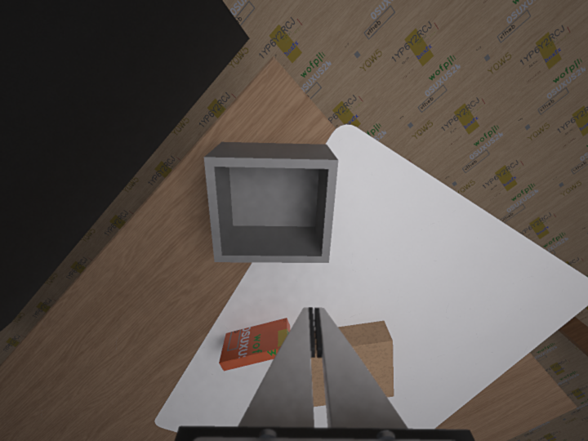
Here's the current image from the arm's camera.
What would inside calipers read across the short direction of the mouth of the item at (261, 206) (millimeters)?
Approx. 86 mm.
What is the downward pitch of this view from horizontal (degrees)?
Approx. 65°.
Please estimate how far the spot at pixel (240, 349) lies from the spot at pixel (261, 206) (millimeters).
Approx. 195 mm.
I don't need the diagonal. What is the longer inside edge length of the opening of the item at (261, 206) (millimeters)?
Approx. 96 mm.
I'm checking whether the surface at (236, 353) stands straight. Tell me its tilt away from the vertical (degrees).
Approx. 0°.
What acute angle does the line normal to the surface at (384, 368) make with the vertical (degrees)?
Approx. 0°.
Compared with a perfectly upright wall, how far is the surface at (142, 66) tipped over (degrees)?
Approx. 0°.
